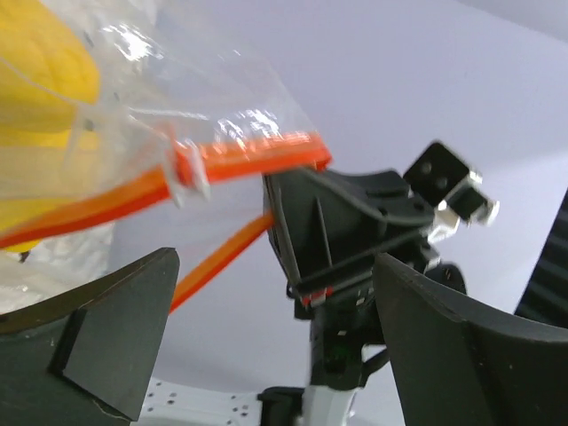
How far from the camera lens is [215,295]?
2.587 feet

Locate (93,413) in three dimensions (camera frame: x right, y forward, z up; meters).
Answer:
(-0.049, 0.087, -0.050)

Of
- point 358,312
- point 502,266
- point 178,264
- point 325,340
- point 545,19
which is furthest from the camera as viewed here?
point 502,266

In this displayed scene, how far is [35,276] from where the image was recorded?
0.457m

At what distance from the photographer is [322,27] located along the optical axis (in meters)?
0.688

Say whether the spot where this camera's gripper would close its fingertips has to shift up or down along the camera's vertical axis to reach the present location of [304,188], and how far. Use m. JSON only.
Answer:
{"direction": "up", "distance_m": 0.033}

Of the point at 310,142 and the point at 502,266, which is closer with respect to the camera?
the point at 310,142

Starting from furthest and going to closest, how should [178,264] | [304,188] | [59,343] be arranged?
[304,188], [178,264], [59,343]

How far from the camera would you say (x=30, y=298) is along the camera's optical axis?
0.462m

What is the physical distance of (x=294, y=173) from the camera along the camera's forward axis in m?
0.170

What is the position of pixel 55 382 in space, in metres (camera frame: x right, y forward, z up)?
(-0.049, 0.072, -0.035)

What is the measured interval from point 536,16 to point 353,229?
0.788m

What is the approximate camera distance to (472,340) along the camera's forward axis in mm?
67

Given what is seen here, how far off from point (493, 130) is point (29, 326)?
862mm

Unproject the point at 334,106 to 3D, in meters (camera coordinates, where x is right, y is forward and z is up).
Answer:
(0.099, 0.723, 0.229)

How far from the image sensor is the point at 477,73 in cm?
71.4

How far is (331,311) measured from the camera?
0.925ft

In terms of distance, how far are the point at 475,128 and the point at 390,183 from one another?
0.629m

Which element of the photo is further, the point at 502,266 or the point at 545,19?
the point at 502,266

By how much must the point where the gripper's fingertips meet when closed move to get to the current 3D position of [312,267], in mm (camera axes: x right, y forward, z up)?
(22, 56, -11)

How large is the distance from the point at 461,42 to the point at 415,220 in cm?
66.4

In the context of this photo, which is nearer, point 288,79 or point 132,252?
point 288,79

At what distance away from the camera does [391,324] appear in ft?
0.388

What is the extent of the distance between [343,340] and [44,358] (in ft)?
0.921

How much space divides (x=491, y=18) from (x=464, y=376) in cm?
84.5

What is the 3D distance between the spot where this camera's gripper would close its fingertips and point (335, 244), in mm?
67

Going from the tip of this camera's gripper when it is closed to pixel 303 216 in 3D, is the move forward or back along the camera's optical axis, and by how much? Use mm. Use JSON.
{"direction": "forward", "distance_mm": 39}
